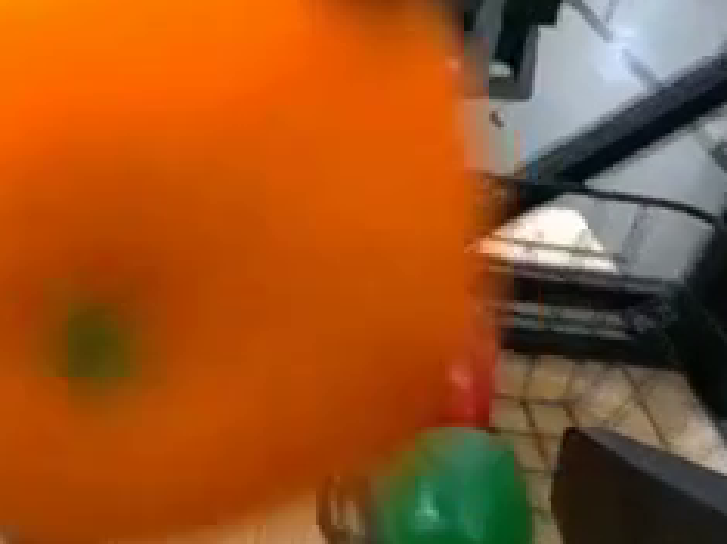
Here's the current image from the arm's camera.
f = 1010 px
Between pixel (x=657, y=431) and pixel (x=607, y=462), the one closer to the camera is pixel (x=607, y=462).
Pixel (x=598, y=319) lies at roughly 65.5 centimetres from the camera.
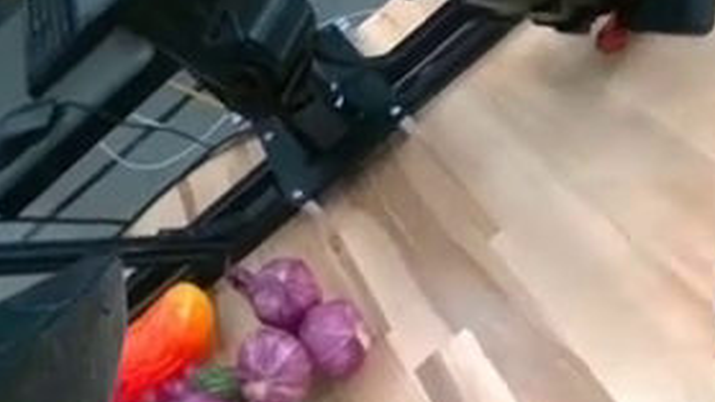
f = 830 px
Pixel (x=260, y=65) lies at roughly 62.6 centimetres from the camera.
